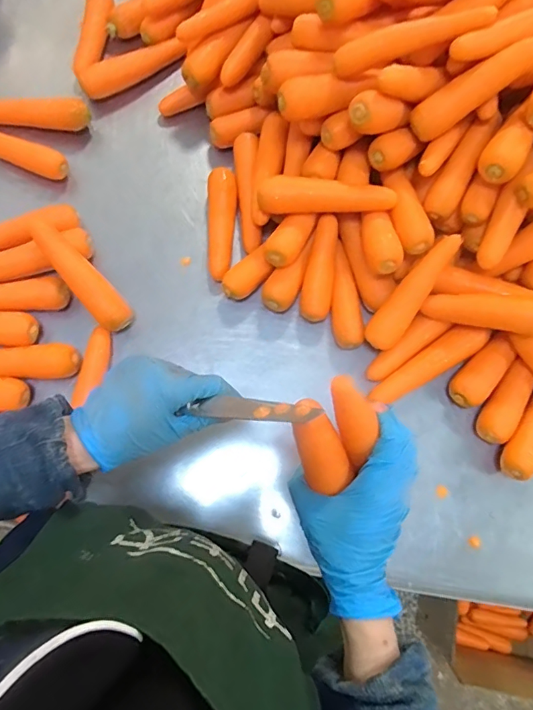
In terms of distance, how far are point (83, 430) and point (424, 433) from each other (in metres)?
0.441

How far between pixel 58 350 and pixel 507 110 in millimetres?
680

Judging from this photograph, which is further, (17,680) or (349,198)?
(349,198)

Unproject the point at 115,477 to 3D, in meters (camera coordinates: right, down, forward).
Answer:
(-0.194, 0.158, 0.598)

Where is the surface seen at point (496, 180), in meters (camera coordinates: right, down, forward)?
(0.276, -0.209, 0.558)

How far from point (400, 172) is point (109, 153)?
447mm

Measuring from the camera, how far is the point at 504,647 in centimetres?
130.4

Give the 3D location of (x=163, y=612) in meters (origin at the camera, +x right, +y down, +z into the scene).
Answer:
(-0.052, 0.131, 0.237)

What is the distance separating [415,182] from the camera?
2.091 ft

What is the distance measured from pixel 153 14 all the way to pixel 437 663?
5.568 ft

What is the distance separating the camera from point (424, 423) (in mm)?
621

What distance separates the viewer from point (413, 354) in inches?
24.22

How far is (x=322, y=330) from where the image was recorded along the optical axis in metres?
0.647

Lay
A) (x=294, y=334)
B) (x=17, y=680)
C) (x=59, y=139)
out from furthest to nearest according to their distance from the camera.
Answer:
(x=59, y=139) > (x=294, y=334) > (x=17, y=680)

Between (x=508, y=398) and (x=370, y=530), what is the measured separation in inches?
12.90

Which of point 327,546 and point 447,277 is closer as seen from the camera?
point 327,546

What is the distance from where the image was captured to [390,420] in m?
0.368

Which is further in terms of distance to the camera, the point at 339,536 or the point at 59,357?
the point at 59,357

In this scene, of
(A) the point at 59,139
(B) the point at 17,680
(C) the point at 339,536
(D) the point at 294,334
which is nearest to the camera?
(B) the point at 17,680

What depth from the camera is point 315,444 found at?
35.0 cm

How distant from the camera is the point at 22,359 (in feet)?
1.936

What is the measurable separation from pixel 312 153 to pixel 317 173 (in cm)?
4.7

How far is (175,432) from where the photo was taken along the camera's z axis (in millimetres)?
370
